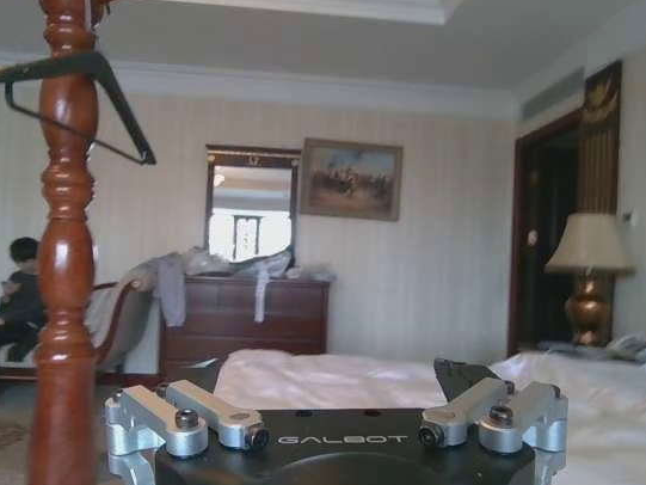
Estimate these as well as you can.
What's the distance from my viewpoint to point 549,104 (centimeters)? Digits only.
360.2
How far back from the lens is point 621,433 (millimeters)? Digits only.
1057
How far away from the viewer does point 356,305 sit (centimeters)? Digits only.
382.1
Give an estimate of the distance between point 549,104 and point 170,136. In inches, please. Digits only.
114.5
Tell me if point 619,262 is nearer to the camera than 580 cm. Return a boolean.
true
